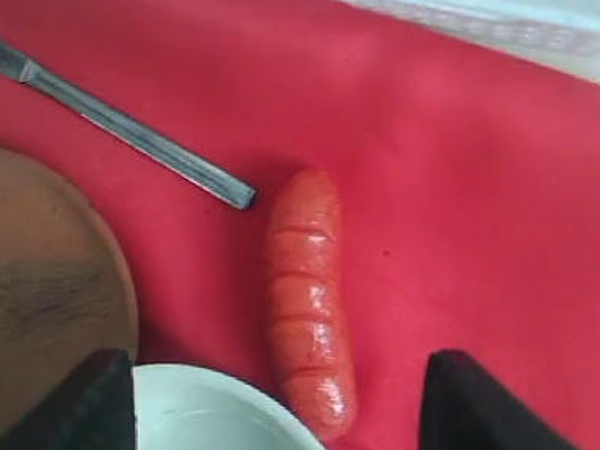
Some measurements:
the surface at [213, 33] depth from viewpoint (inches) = 11.4
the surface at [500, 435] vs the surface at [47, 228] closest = surface at [500, 435]
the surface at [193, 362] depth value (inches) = 11.8
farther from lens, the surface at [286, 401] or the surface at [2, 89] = surface at [2, 89]
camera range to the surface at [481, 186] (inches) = 10.6
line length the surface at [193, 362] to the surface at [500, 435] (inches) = 8.7
